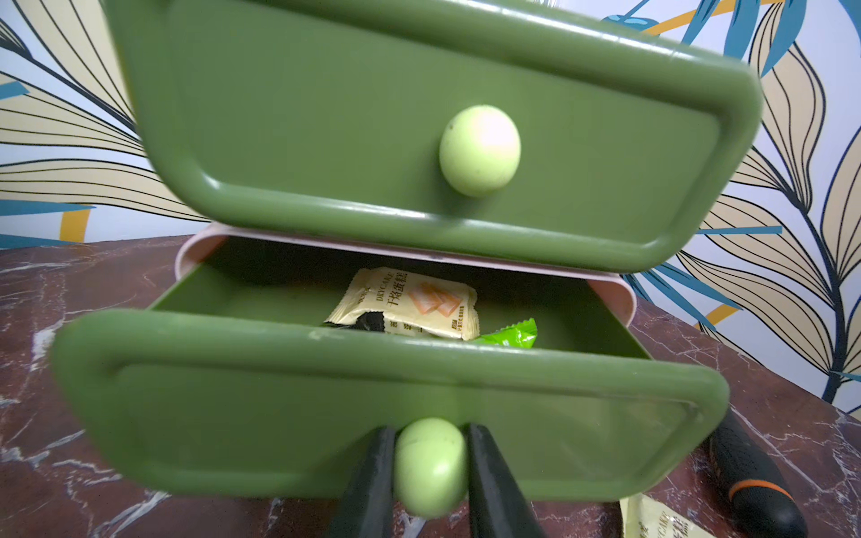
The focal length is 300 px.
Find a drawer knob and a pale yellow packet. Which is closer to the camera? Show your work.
Drawer knob: at (480, 144), depth ~ 8.2 cm
Pale yellow packet: at (423, 303), depth ~ 15.3 cm
Depths: 8.2 < 15.3
Closer: drawer knob
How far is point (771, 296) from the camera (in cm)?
40.2
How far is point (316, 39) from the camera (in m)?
0.08
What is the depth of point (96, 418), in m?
0.08
